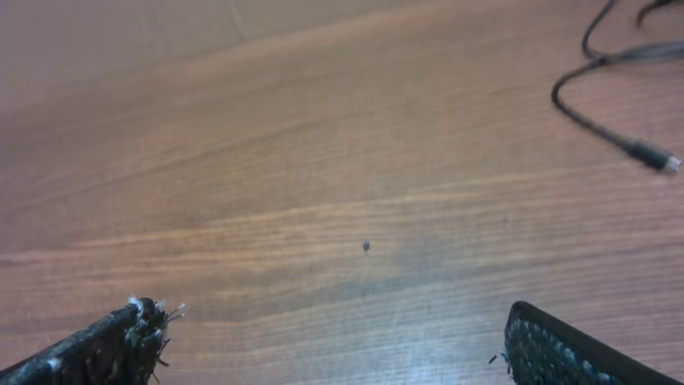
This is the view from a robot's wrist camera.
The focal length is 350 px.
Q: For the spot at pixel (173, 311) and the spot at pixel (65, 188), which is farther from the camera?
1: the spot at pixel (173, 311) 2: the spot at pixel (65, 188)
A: 2
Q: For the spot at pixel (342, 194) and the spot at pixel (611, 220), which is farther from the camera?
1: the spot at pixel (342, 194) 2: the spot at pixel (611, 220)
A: 1
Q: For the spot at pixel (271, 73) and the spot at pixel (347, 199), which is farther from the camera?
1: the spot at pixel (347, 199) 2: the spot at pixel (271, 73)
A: 2
